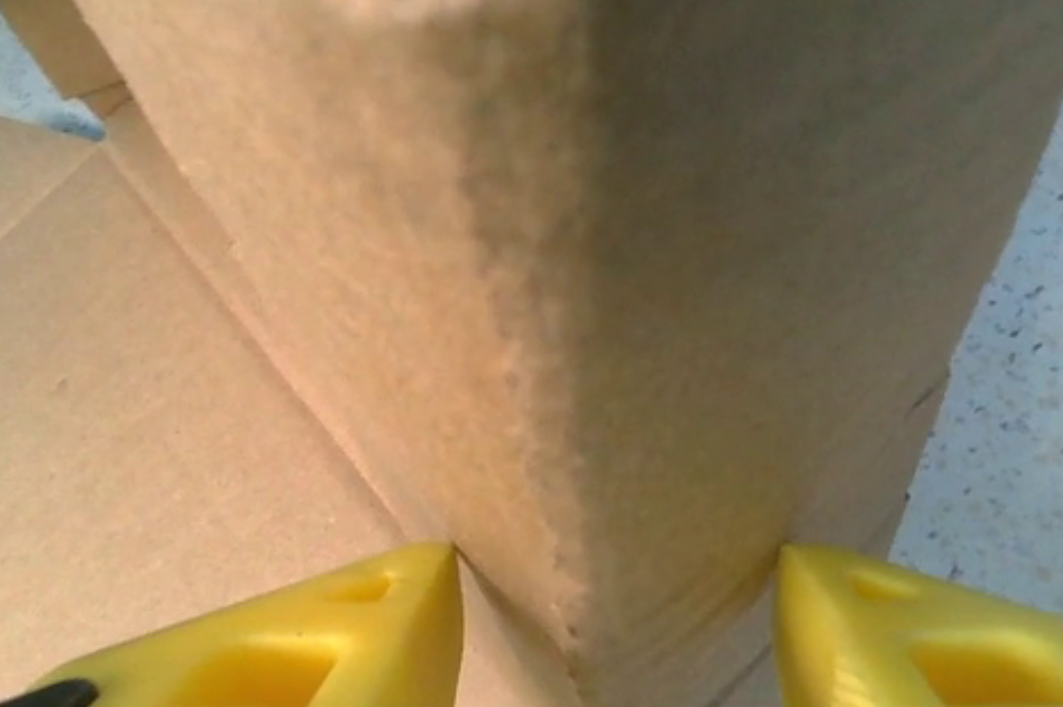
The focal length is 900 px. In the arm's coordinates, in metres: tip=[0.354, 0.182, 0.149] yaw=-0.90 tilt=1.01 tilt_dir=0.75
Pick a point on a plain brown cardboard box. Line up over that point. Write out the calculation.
Plain brown cardboard box: at (603, 210)
Spot straight below the gripper: (616, 587)
Error right in the picture ≈ 0.006 m
Error up in the picture ≈ 0.008 m
Picture right, in the arm's axes = (cos(yaw), sin(yaw)) = (cos(-0.90), sin(-0.90)) = (0.622, -0.783)
Picture up, in the arm's axes = (-sin(yaw), cos(yaw)) = (0.783, 0.622)
Move = error right * picture right + error up * picture up = 0.006 * (0.622, -0.783) + 0.008 * (0.783, 0.622) = (0.010, 0.000) m
Goal = tip + move = (0.354, 0.182) + (0.010, 0.000) = (0.364, 0.182) m
Length of the move = sqrt(0.010^2 + 0.000^2) = 0.010 m
Already lined up (within 0.02 m)? 0.010 < 0.02, so yes
